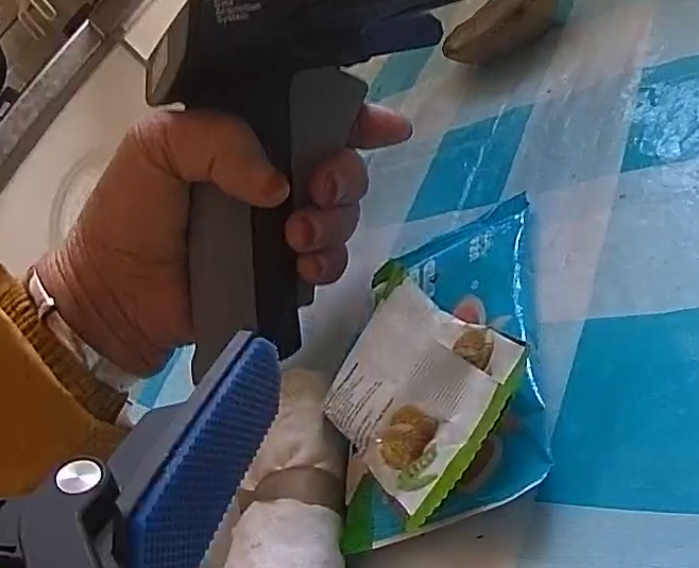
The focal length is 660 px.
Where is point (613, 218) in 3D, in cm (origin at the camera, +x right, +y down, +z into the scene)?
(8.5, -2.0, 19.8)

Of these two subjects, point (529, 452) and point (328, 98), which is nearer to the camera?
point (529, 452)

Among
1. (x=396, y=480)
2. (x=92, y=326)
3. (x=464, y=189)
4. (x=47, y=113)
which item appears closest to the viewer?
(x=396, y=480)

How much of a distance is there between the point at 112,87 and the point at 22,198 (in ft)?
0.684

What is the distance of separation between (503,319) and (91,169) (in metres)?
0.799

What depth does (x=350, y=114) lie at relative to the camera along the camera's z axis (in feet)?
0.780

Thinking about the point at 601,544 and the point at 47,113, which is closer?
the point at 601,544

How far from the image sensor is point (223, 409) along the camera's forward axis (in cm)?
10.6

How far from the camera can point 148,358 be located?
0.832ft

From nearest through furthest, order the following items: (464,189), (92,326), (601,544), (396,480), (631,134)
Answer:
(601,544), (396,480), (631,134), (92,326), (464,189)

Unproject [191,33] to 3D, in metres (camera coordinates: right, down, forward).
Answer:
(-0.051, -0.072, 0.184)

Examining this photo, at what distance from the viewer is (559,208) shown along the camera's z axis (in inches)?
8.74

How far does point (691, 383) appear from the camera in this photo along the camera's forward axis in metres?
0.147

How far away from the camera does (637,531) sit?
0.136m

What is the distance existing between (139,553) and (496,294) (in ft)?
0.488

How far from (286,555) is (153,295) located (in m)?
0.108

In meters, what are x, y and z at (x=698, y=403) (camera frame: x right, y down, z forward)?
(0.082, 0.032, 0.142)

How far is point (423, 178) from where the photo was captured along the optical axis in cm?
30.8

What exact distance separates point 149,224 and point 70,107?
725 millimetres

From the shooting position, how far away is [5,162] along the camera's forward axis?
2.526 feet

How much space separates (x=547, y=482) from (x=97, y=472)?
0.393 ft

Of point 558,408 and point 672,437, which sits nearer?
point 672,437

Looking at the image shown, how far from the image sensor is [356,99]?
23.7 cm
